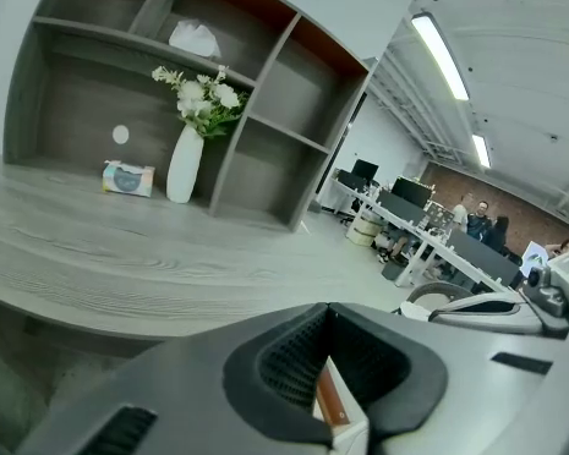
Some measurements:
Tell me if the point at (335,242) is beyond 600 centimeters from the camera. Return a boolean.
False

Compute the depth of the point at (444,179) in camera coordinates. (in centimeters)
378.1 centimeters.

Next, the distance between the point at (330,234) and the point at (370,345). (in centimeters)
I'd say 291.8 centimeters.

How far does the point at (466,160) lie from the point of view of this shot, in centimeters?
I'd estimate 301.7 centimeters.

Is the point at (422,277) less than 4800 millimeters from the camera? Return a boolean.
True

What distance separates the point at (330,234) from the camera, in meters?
About 2.891 meters from the camera.

